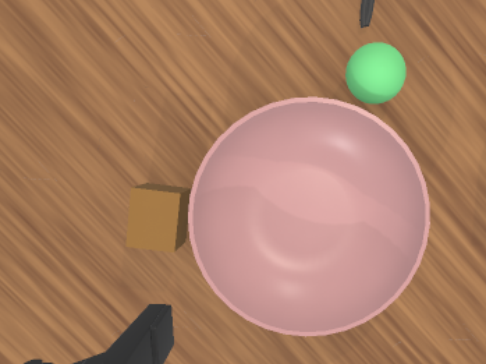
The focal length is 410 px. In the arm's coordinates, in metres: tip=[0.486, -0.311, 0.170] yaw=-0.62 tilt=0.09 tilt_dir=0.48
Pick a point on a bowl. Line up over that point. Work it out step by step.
Bowl: at (308, 216)
Where the gripper would land: (304, 226)
Error right in the image: about 0.003 m
Error up in the image: about 0.007 m
Image right, in the arm's axes = (cos(yaw), sin(yaw)) = (cos(-0.62), sin(-0.62)) = (0.814, -0.581)
Image up, in the arm's axes = (-sin(yaw), cos(yaw)) = (0.581, 0.814)
Move = error right * image right + error up * image up = 0.003 * (0.814, -0.581) + 0.007 * (0.581, 0.814) = (0.007, 0.004) m
Goal = tip + move = (0.486, -0.311) + (0.007, 0.004) = (0.493, -0.307) m
Distance to move = sqrt(0.007^2 + 0.004^2) = 0.008 m
Already lined up (within 0.02 m)? 0.008 < 0.02, so yes
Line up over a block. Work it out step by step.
Block: at (158, 216)
Where the gripper would land: (304, 226)
Error right in the image: about -0.098 m
Error up in the image: about 0.014 m
Image right, in the arm's axes = (cos(yaw), sin(yaw)) = (cos(-0.62), sin(-0.62)) = (0.814, -0.581)
Image up, in the arm's axes = (-sin(yaw), cos(yaw)) = (0.581, 0.814)
Move = error right * image right + error up * image up = -0.098 * (0.814, -0.581) + 0.014 * (0.581, 0.814) = (-0.072, 0.068) m
Goal = tip + move = (0.486, -0.311) + (-0.072, 0.068) = (0.414, -0.243) m
Distance to move = sqrt((-0.072)^2 + 0.068^2) = 0.099 m
Already lined up (within 0.02 m)? 0.099 >= 0.02, so no
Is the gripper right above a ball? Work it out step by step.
Ball: at (375, 73)
Where the gripper would land: (304, 226)
Error right in the image: about 0.043 m
Error up in the image: about 0.105 m
Image right, in the arm's axes = (cos(yaw), sin(yaw)) = (cos(-0.62), sin(-0.62)) = (0.814, -0.581)
Image up, in the arm's axes = (-sin(yaw), cos(yaw)) = (0.581, 0.814)
Move = error right * image right + error up * image up = 0.043 * (0.814, -0.581) + 0.105 * (0.581, 0.814) = (0.096, 0.060) m
Goal = tip + move = (0.486, -0.311) + (0.096, 0.060) = (0.582, -0.251) m
Distance to move = sqrt(0.096^2 + 0.060^2) = 0.113 m
Lined up (within 0.02 m)? 0.113 >= 0.02, so no
